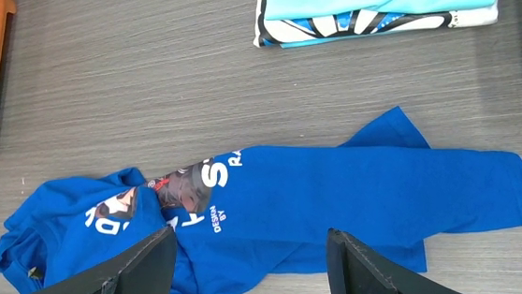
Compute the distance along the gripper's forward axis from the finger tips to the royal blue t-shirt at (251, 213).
Approximately 6.4 inches.
